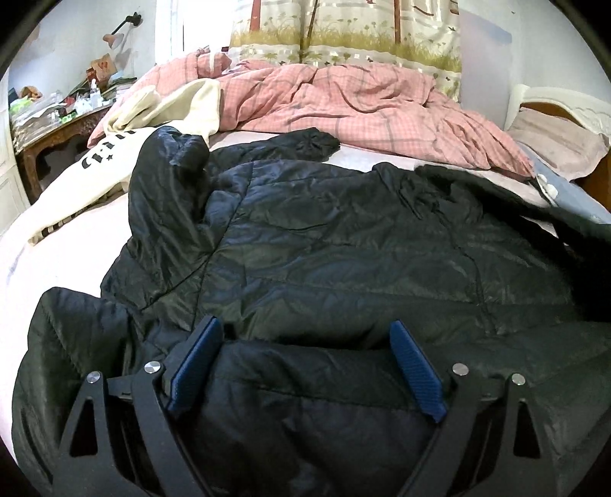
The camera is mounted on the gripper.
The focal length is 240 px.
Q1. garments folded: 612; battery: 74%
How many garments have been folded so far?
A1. So far, 612 garments have been folded.

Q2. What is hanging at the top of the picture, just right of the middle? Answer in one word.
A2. Curtain

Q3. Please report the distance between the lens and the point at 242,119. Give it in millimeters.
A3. 543mm

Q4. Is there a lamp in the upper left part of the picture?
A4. Yes, there is.

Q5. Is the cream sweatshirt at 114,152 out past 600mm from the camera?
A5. no

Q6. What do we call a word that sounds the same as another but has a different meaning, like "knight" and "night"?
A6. A word like that is called a homophone.

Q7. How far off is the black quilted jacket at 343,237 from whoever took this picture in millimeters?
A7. 179mm

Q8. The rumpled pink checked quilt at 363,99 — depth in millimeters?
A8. 540mm

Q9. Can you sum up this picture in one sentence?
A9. A gripper with two blue-padded fingers is over a dark puffy garment spread on a bed, with other bedding and clothes behind it and a messy desk in the corner.

